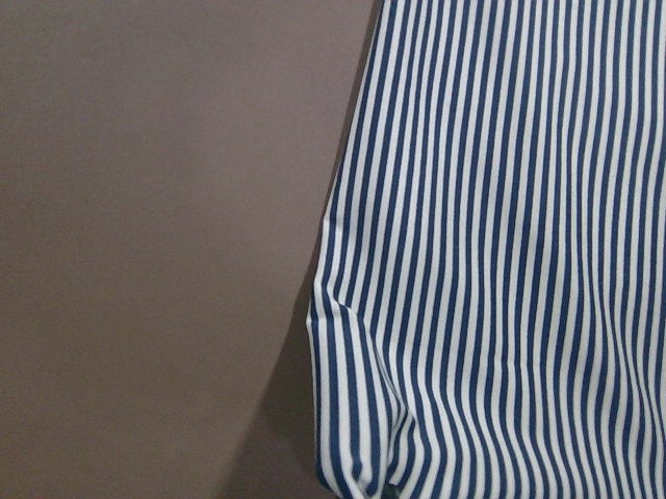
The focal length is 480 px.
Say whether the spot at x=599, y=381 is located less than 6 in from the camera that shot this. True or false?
False.
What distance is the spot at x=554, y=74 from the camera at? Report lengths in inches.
About 9.1 in.
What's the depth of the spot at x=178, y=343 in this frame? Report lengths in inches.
About 8.2 in.
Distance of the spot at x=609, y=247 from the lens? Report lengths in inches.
About 9.0 in.
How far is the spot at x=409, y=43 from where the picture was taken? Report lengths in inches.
About 8.8 in.
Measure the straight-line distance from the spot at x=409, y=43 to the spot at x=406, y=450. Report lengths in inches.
About 7.1 in.
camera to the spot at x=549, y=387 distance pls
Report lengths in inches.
About 8.7 in.
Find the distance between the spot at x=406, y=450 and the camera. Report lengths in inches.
About 7.8 in.
